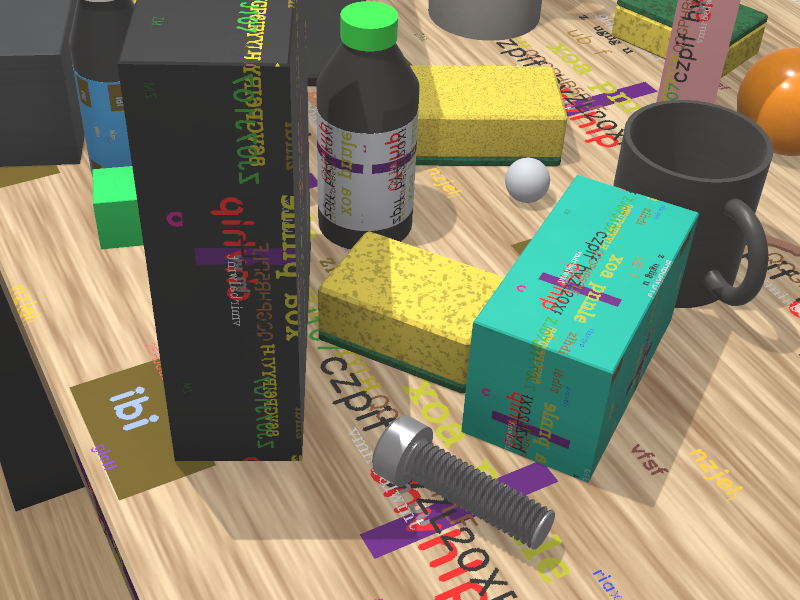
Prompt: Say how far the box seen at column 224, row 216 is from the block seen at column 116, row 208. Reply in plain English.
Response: The Euclidean distance from the box seen at column 224, row 216 to the block seen at column 116, row 208 measures 21.5 centimetres.

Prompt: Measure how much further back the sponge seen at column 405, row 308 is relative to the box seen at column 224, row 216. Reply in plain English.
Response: The sponge seen at column 405, row 308 is farther from the camera than the box seen at column 224, row 216 by 12.7 centimetres.

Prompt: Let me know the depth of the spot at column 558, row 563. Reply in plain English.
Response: Looking through the camera, the spot at column 558, row 563 is about 50.8 centimetres away.

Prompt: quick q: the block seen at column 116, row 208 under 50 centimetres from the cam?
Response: no

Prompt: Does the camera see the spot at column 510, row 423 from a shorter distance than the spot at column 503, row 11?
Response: yes

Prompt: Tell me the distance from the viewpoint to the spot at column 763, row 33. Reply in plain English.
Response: The distance between the lens and the spot at column 763, row 33 is 84.4 centimetres.

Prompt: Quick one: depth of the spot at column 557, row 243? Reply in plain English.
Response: From where the picture was taken, the spot at column 557, row 243 is about 55.8 centimetres away.

